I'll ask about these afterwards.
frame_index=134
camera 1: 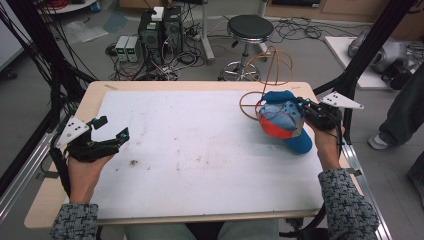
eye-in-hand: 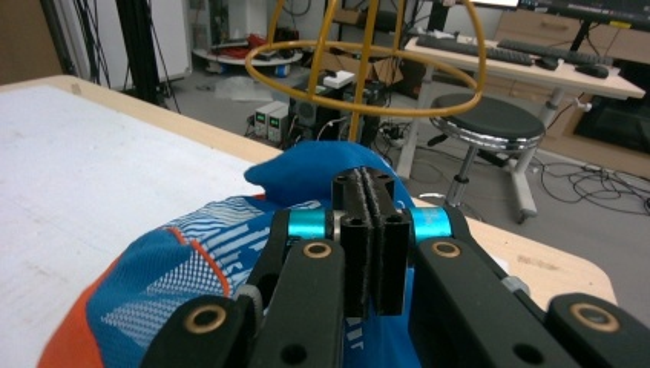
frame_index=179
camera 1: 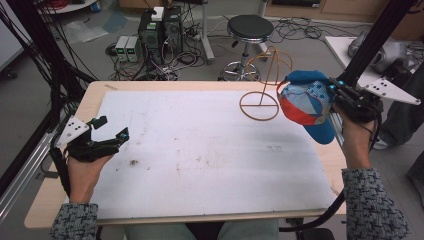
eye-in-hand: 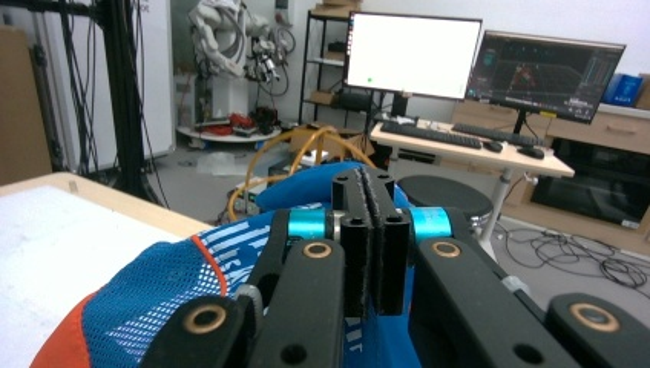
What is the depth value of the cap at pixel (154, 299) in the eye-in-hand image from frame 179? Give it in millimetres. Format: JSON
{"answer_mm": 141}
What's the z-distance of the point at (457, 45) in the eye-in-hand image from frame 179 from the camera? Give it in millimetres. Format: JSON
{"answer_mm": 1497}
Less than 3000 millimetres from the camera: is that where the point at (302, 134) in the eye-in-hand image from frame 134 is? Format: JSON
{"answer": true}
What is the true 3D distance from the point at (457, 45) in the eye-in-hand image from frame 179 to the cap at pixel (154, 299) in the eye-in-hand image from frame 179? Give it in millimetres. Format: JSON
{"answer_mm": 1656}
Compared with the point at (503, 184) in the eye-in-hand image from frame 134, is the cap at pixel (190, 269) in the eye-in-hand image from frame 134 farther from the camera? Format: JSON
{"answer": false}
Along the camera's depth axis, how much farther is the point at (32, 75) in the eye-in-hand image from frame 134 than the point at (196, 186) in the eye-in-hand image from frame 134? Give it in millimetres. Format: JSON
{"answer_mm": 1212}
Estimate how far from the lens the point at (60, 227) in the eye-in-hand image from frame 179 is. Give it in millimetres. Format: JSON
{"answer_mm": 547}
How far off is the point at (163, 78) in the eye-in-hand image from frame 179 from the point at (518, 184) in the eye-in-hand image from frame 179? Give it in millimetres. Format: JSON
{"answer_mm": 2512}
